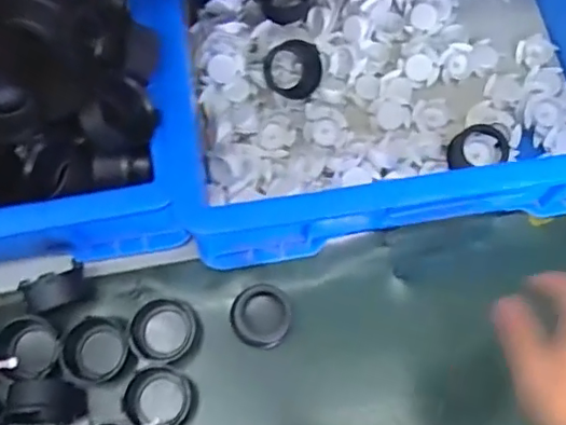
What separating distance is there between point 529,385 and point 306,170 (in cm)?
26.6

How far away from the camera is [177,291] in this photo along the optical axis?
541 mm

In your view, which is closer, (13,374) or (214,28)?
(13,374)

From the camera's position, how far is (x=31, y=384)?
497 millimetres

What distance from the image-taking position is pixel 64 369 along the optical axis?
50.8 centimetres

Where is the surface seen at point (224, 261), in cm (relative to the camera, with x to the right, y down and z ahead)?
(-5.1, 4.3, 53.4)

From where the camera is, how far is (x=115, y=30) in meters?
0.485

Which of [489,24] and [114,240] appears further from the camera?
[489,24]

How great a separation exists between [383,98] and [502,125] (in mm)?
114

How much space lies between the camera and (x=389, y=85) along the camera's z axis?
1.933 ft

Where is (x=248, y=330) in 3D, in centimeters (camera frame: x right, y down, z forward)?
(-2.9, 10.0, 51.8)

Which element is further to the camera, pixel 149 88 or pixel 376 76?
pixel 376 76

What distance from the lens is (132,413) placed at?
1.648ft

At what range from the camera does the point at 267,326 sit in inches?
20.45

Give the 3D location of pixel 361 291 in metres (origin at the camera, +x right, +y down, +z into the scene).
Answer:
(0.072, 0.073, 0.556)

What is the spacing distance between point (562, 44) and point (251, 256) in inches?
15.05

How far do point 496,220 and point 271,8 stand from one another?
30.3 cm

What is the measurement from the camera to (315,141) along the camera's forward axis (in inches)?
22.66

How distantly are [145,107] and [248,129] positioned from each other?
0.118m

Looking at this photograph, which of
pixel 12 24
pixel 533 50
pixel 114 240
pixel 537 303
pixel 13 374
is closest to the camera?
pixel 537 303

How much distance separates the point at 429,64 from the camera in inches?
23.30

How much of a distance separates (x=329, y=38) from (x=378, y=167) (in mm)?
158

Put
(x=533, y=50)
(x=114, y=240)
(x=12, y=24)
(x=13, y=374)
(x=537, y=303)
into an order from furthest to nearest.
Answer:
(x=533, y=50) → (x=114, y=240) → (x=13, y=374) → (x=12, y=24) → (x=537, y=303)
